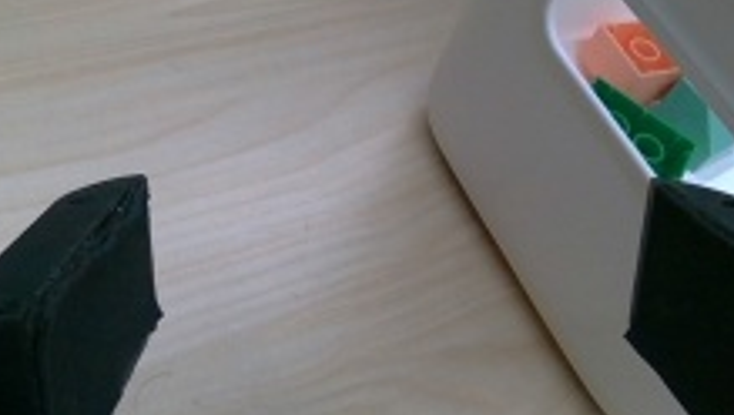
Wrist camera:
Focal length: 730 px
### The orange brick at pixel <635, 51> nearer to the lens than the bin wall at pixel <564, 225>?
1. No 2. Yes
1. No

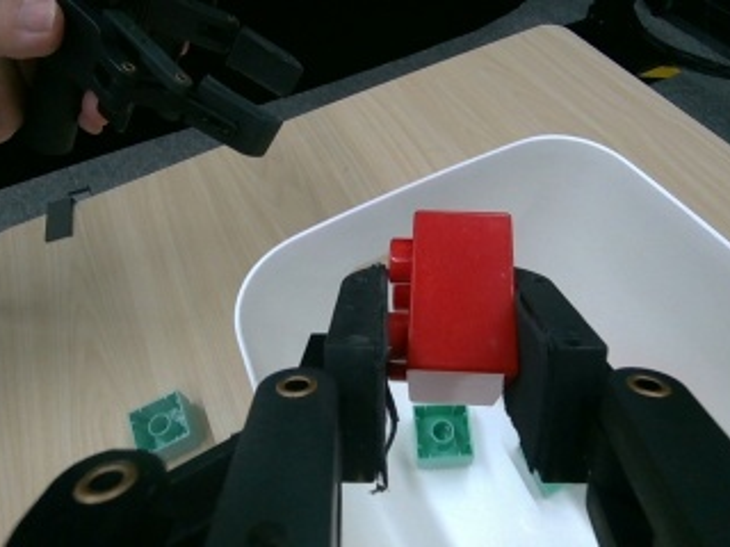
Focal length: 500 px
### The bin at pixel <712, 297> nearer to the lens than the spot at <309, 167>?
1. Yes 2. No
1. Yes

